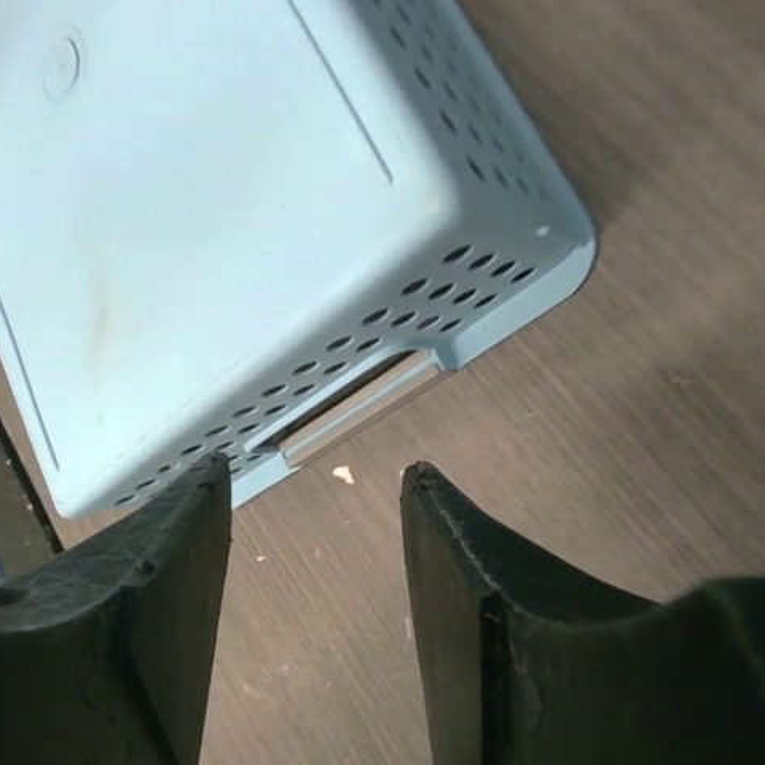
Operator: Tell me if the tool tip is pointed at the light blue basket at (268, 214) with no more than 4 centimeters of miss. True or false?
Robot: true
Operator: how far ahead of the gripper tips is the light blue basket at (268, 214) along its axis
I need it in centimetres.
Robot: around 7.5 centimeters
